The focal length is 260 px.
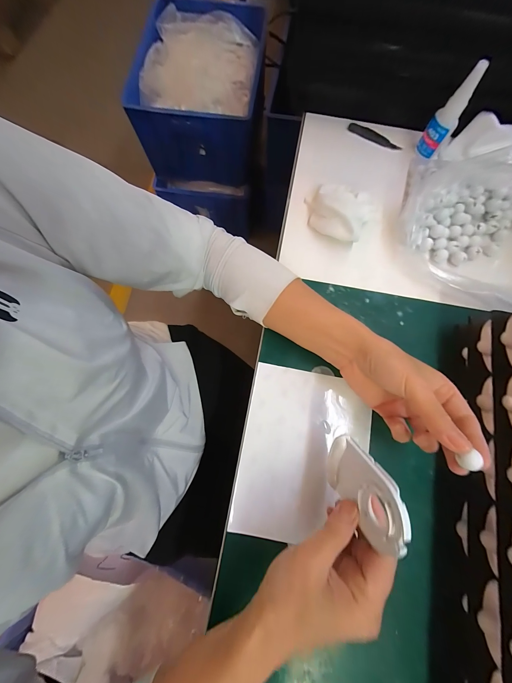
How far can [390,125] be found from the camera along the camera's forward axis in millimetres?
385

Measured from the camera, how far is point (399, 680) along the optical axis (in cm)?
24.8

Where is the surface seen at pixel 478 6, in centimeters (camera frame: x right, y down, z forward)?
(24.2, -36.4, 26.3)

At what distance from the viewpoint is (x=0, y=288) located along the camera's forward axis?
164mm

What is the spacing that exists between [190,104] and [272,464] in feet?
3.68

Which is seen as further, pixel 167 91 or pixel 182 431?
pixel 167 91

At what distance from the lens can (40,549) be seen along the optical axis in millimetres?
181

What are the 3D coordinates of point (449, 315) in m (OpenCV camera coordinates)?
(0.249, -0.036, 0.329)

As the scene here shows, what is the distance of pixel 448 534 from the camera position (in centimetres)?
27.7

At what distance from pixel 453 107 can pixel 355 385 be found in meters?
0.38

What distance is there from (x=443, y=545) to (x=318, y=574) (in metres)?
0.17

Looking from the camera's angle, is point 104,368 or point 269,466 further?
point 269,466

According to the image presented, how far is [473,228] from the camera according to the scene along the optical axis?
13.46 inches

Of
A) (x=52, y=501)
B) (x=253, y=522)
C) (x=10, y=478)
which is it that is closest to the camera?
(x=10, y=478)

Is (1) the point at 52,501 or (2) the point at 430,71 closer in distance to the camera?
(1) the point at 52,501

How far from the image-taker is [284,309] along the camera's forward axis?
0.922 ft

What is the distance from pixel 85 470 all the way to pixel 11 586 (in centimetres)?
6.9

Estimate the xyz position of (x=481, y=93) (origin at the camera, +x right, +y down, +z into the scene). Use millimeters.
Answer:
(297, -327, 325)

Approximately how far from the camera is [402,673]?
0.818 ft

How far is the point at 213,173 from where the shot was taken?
3.101 ft

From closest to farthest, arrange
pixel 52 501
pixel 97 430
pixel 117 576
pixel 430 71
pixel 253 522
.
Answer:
1. pixel 52 501
2. pixel 97 430
3. pixel 253 522
4. pixel 430 71
5. pixel 117 576

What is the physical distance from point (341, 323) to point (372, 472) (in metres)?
0.13

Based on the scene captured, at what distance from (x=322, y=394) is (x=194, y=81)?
111.8cm
